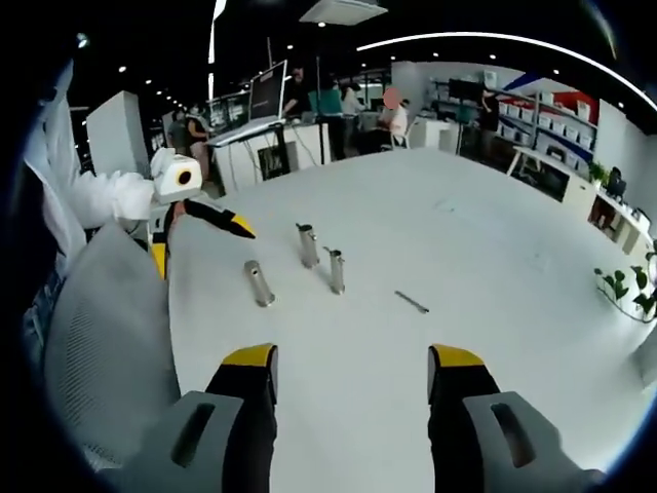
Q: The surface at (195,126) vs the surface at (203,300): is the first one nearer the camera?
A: no
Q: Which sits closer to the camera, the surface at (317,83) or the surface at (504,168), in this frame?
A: surface at (317,83)
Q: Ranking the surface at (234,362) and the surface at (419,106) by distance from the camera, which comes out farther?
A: surface at (419,106)
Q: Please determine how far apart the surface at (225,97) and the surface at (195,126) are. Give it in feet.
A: 6.6
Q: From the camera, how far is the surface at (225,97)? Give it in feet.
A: 11.7
